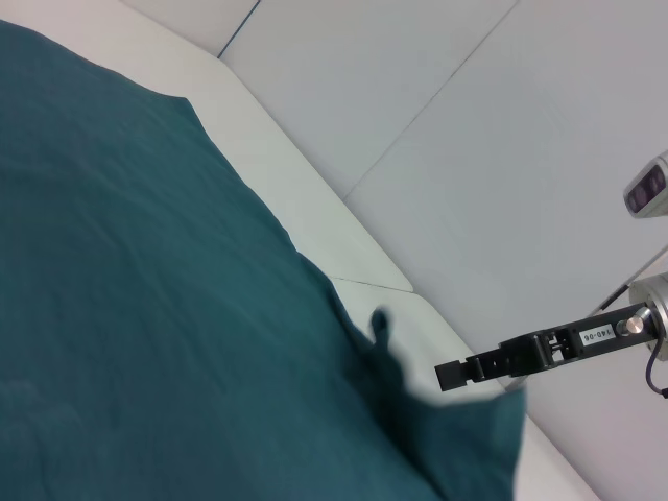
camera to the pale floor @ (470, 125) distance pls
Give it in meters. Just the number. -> 0.863
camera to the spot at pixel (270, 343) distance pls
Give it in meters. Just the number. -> 0.479
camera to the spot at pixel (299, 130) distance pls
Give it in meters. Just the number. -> 1.034
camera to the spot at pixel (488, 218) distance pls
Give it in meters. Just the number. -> 0.846
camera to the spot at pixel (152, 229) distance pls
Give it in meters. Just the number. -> 0.489
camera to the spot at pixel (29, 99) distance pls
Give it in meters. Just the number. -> 0.508
